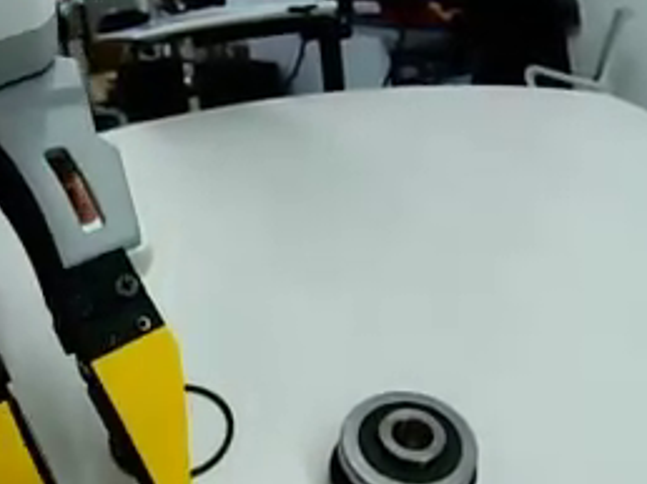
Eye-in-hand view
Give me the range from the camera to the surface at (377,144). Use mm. 456
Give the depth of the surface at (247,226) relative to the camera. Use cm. 30
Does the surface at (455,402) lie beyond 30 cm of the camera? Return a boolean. False
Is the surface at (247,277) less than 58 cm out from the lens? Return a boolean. True
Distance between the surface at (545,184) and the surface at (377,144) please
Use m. 0.15
